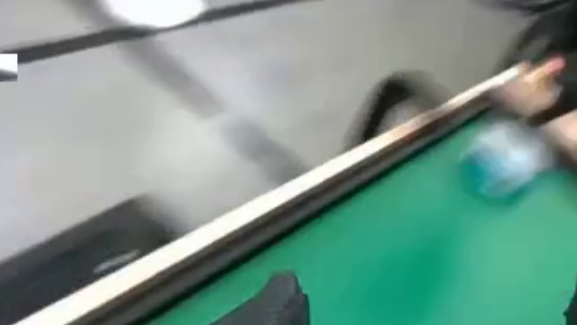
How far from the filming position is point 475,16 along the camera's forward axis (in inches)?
128.78

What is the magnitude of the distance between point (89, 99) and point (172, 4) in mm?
680

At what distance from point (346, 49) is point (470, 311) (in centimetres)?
215.1

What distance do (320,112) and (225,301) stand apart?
5.658 feet

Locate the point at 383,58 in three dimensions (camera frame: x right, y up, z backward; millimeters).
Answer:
(432, 469, -2545)

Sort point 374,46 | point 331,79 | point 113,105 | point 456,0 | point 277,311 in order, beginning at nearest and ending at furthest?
point 277,311, point 113,105, point 331,79, point 374,46, point 456,0

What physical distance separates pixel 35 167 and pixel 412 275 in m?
1.30

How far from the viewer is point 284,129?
1.96 m

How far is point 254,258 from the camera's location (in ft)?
1.45

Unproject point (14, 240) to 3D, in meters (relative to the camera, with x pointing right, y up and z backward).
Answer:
(-0.607, -0.180, -1.370)

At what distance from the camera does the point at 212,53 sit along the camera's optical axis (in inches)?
85.80

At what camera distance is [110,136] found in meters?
1.71

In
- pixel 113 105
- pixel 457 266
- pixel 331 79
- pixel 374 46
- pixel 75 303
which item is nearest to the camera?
pixel 75 303

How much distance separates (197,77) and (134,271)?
5.578ft

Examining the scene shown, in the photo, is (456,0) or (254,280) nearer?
(254,280)

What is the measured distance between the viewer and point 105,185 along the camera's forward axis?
5.144 feet

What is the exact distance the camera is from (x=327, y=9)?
9.016ft

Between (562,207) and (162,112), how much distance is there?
1.44 m

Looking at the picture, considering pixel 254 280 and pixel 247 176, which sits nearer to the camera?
pixel 254 280

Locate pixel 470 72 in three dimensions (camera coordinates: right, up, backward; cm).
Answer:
(89.3, 44.7, -270.0)

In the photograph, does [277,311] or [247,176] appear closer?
[277,311]

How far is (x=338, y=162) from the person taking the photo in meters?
0.54

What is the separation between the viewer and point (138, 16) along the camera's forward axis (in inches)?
86.87
